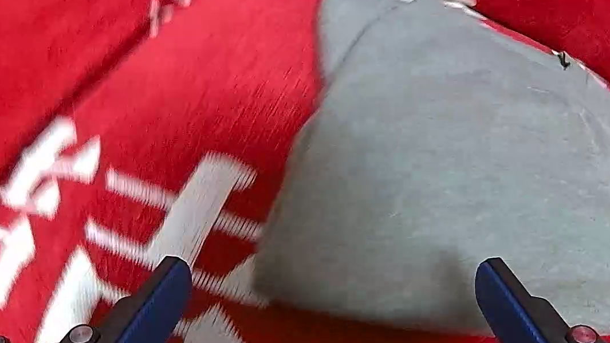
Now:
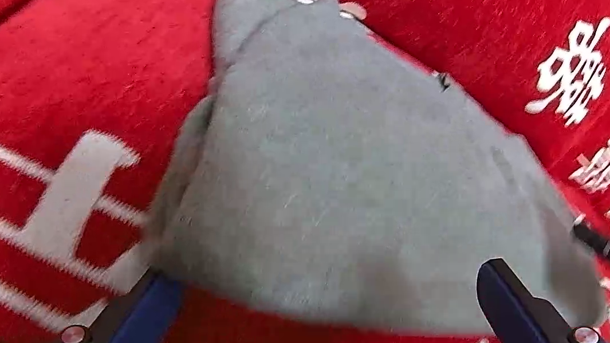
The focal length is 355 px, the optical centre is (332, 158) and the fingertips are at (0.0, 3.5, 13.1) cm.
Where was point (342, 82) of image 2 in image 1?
[448, 77]
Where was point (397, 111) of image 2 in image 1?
[506, 101]
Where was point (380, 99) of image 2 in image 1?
[489, 90]
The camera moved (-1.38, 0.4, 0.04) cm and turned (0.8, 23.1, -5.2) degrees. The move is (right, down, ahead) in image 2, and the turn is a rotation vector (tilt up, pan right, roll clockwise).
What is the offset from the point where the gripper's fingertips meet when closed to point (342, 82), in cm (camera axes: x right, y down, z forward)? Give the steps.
In image 1: (448, 77)
Lens distortion: too large to triangulate
Estimated depth ≈ 19.8 cm
Right of the camera = (x − centre x) × depth / focal length = (342 − 332) × 19.8 / 355 = 0.6 cm
Down from the camera = (y − centre y) × depth / focal length = (82 − 158) × 19.8 / 355 = -4.2 cm
From the fingertips = (right, down, depth) − fingertips = (0.6, -4.2, 19.8) − (0.0, 3.5, 13.1) = (0.6, -7.7, 6.7) cm
Between the fingers? no
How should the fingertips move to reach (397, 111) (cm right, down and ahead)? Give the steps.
In image 1: (506, 101)
Lens distortion: too large to triangulate
Estimated depth ≈ 22.1 cm
Right of the camera = (x − centre x) × depth / focal length = (397 − 332) × 22.1 / 355 = 4.0 cm
Down from the camera = (y − centre y) × depth / focal length = (111 − 158) × 22.1 / 355 = -2.9 cm
From the fingertips = (right, down, depth) − fingertips = (4.0, -2.9, 22.1) − (0.0, 3.5, 13.1) = (4.0, -6.4, 9.0) cm
Between the fingers? no
